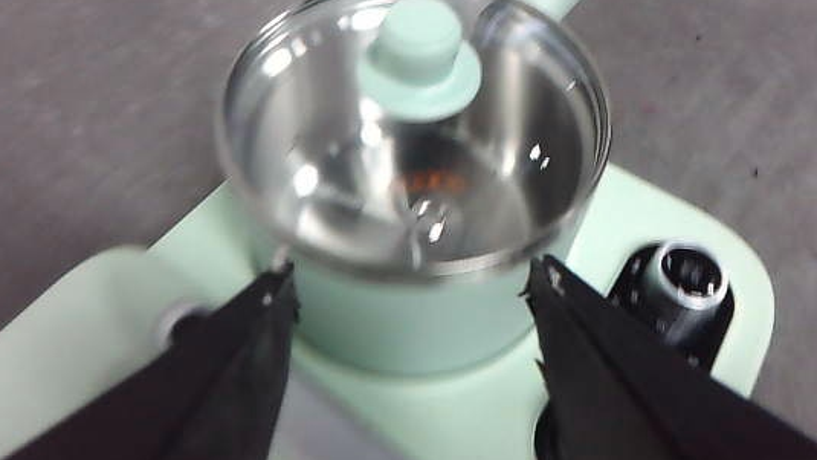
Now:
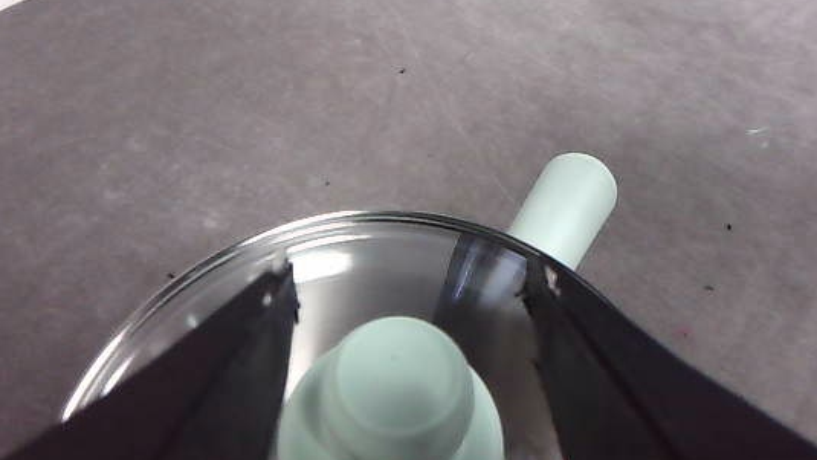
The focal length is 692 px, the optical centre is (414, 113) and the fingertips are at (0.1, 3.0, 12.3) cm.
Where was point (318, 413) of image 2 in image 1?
[377, 52]
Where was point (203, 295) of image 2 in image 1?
[304, 24]
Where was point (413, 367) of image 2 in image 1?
[432, 17]
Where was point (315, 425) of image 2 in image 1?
[375, 60]
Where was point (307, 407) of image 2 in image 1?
[372, 53]
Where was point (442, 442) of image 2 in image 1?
[445, 56]
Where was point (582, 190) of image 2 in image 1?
out of view
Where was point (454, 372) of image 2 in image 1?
[454, 24]
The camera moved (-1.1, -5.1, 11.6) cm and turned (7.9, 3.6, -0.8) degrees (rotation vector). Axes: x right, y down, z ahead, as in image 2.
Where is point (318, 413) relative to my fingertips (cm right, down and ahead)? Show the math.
Match in image 1: (377, 52)
Lens distortion: small
Corrected for the turn = (377, 52) rotated by (-7.9, -3.6, 0.8) degrees = (333, 147)
Disparity in y = 147 - 413 = -266 px
Pixels from centre = 147 - 113 = 34 px
Depth = (focal length · move down - pixels from centre · move ahead) / disparity = (692 · (-5.1) - 34 · 11.6) / (-266) = (-3529.2 - 394.4) / (-266) = -3923.6 / (-266) = 14.8 cm
Right of the camera = (x - centre x) · depth / focal length = (318 - 414) · 14.8 / 692 = -2.1 cm
Down from the camera = (y - centre y) · depth / focal length = (413 - 113) · 14.8 / 692 = 6.4 cm
From the fingertips = (right, down, depth) - fingertips = (-2.1, 6.4, 14.8) - (0.1, 3.0, 12.3) = (-2.2, 3.4, 2.5) cm
Between the fingers? no
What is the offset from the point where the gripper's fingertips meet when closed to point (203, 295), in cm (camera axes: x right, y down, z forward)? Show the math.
Match in image 1: (304, 24)
Lens distortion: small
Corrected for the turn = (304, 24) rotated by (-7.9, -3.6, 0.8) degrees = (261, 118)
Disparity in y = 118 - 295 = -177 px
Pixels from centre = 118 - 113 = 5 px
Depth = (focal length · move down - pixels from centre · move ahead) / disparity = (692 · (-5.1) - 5 · 11.6) / (-177) = (-3529.2 - 58) / (-177) = -3587.2 / (-177) = 20.3 cm
Right of the camera = (x - centre x) · depth / focal length = (203 - 414) · 20.3 / 692 = -6.2 cm
Down from the camera = (y - centre y) · depth / focal length = (295 - 113) · 20.3 / 692 = 5.3 cm
From the fingertips = (right, down, depth) - fingertips = (-6.2, 5.3, 20.3) - (0.1, 3.0, 12.3) = (-6.3, 2.3, 8.0) cm
Between the fingers? no
